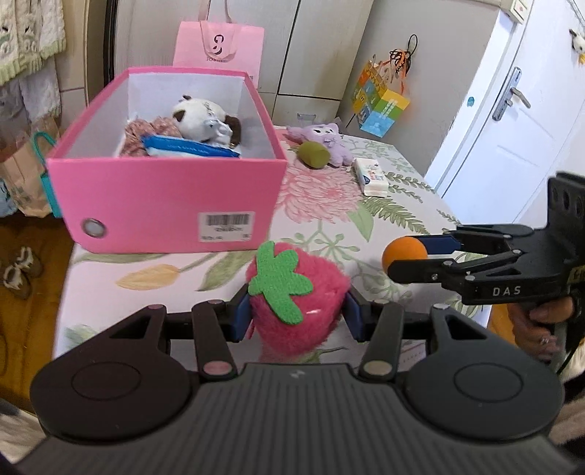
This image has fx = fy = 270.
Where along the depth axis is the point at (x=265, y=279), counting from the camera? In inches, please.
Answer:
5.2 inches
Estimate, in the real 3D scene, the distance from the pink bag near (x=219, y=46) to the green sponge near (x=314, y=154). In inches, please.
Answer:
27.6 inches
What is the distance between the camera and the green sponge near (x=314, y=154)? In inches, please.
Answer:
16.2 inches
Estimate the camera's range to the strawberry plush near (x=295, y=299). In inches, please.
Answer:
4.9 inches
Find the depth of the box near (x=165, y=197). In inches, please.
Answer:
7.9 inches
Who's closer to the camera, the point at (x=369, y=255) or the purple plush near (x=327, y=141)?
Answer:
the point at (x=369, y=255)
